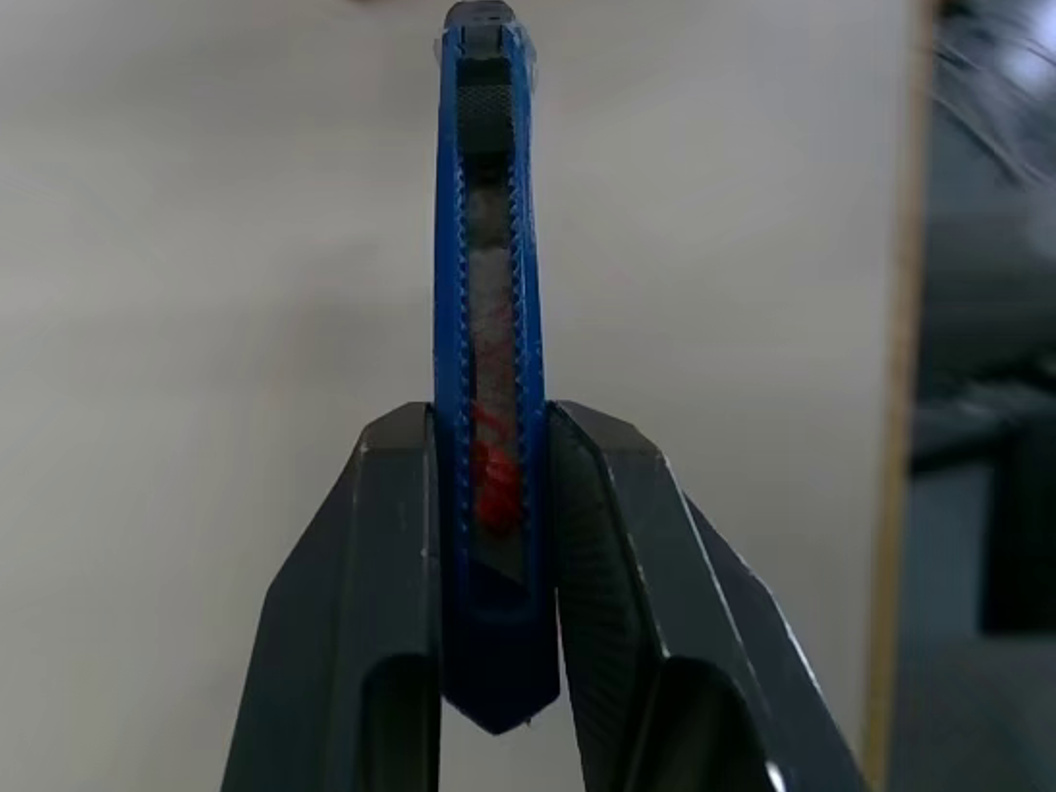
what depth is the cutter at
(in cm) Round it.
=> 10
